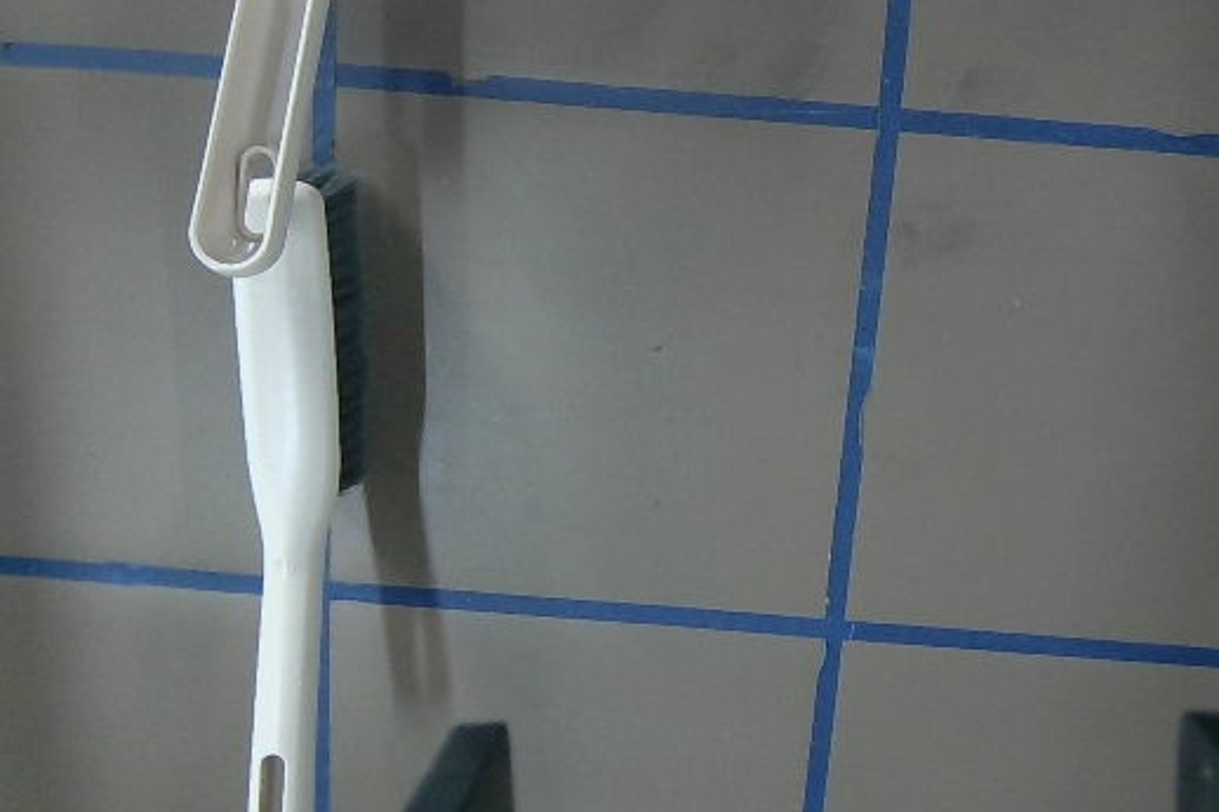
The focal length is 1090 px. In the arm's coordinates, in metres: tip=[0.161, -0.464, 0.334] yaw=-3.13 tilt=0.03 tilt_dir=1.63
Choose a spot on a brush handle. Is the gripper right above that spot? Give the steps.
Brush handle: at (285, 311)
Where the gripper would land: (789, 374)
Error right in the picture ≈ -0.203 m
Error up in the picture ≈ 0.039 m
Picture right, in the arm's axes = (cos(yaw), sin(yaw)) = (cos(-3.13), sin(-3.13)) = (-1.000, -0.012)
Picture up, in the arm's axes = (-sin(yaw), cos(yaw)) = (0.012, -1.000)
Move = error right × picture right + error up × picture up = -0.203 × (-1.000, -0.012) + 0.039 × (0.012, -1.000) = (0.203, -0.037) m
Target = tip + move = (0.161, -0.464) + (0.203, -0.037) = (0.364, -0.501) m
Length of the move = √(0.203² + (-0.037)²) = 0.206 m
Lined up (within 0.02 m)? 0.206 ≥ 0.02, so no
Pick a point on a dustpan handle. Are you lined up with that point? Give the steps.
Dustpan handle: at (260, 128)
Where the gripper would land: (789, 374)
Error right in the picture ≈ -0.195 m
Error up in the picture ≈ 0.110 m
Picture right, in the arm's axes = (cos(yaw), sin(yaw)) = (cos(-3.13), sin(-3.13)) = (-1.000, -0.012)
Picture up, in the arm's axes = (-sin(yaw), cos(yaw)) = (0.012, -1.000)
Move = error right × picture right + error up × picture up = -0.195 × (-1.000, -0.012) + 0.110 × (0.012, -1.000) = (0.196, -0.108) m
Target = tip + move = (0.161, -0.464) + (0.196, -0.108) = (0.357, -0.572) m
Length of the move = √(0.196² + (-0.108)²) = 0.224 m
Lined up (within 0.02 m)? 0.224 ≥ 0.02, so no
